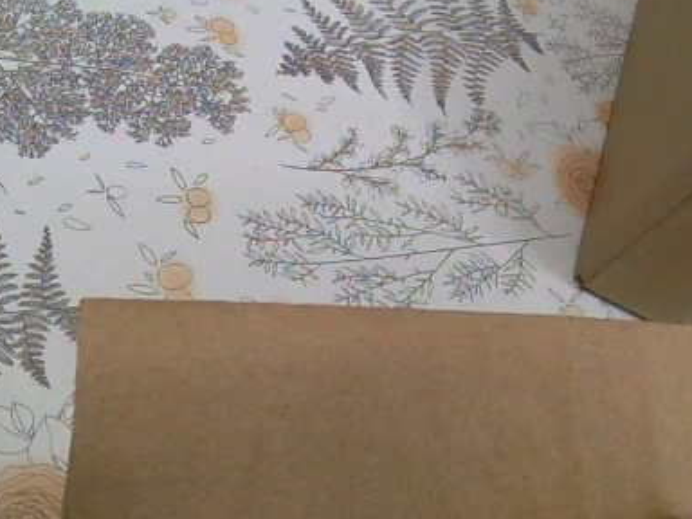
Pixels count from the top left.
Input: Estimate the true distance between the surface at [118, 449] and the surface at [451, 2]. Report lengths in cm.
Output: 35.7 cm.
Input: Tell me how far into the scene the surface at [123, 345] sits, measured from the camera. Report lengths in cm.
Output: 9.3 cm.
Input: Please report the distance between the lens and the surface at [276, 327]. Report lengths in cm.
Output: 10.0 cm.
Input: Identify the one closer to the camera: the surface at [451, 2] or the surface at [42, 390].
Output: The surface at [42, 390].
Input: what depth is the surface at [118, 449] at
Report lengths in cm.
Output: 8.6 cm.
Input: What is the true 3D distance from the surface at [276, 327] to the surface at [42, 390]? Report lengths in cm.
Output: 15.8 cm.
